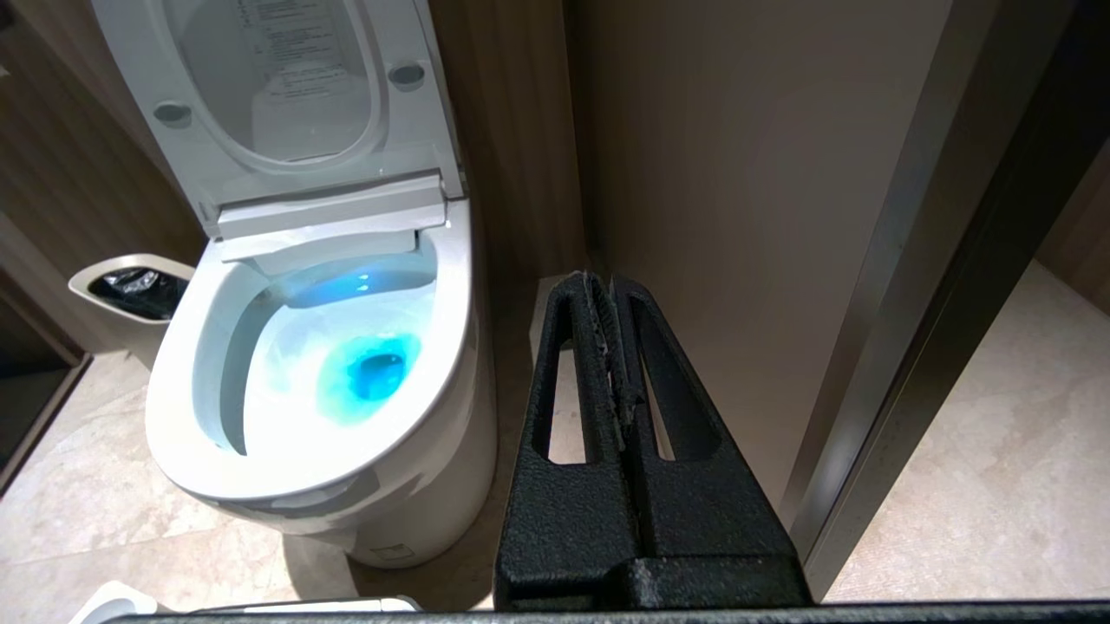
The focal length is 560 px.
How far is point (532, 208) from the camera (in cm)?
120.3
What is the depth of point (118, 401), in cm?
117.4
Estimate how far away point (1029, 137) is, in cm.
14.1
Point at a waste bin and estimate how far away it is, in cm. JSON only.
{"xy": [133, 284], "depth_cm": 102.0}
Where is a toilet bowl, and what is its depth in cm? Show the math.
Location: (322, 252)
Edge pixels: (185, 291), (472, 256)
Size in the image = √((472 - 185)² + (291 - 256)²) = 289 px
True size ≈ 38.2 cm
Depth = focal length × true size / size in the image = 560 × 38.2 / 289 = 74.0 cm
